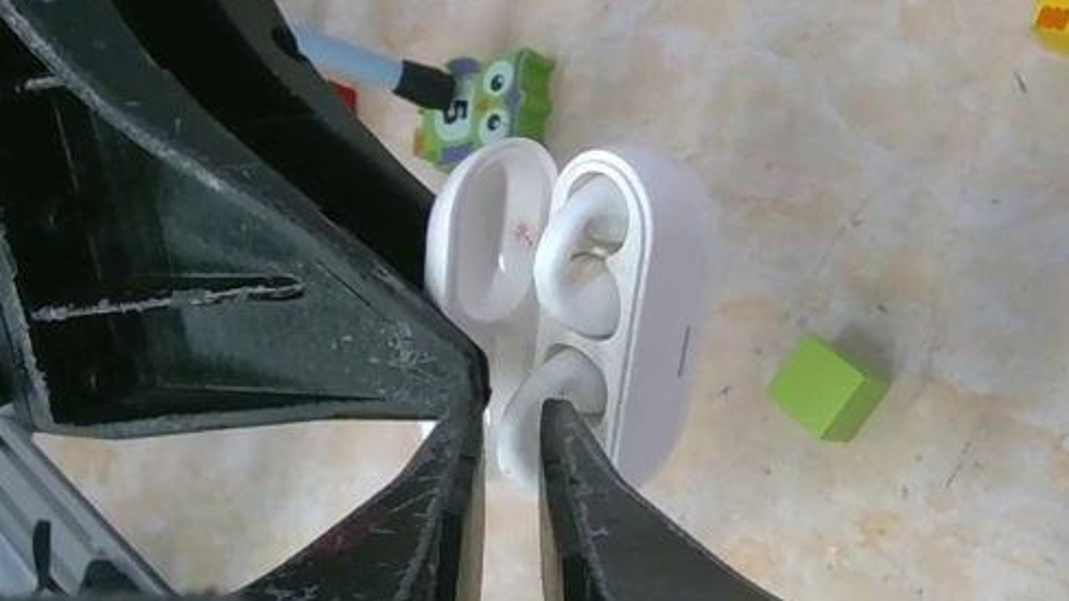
Please compare the white charging case near (x=501, y=195) and the green cube near (x=825, y=390) and say which is nearer to the camera.
=> white charging case
what is distance of the white earbud near (x=580, y=293) to the camera
Measure in cm.
=> 15.5
Compared to 2 centimetres, is the green cube near (x=825, y=390) wider? Answer yes or no.
=> yes
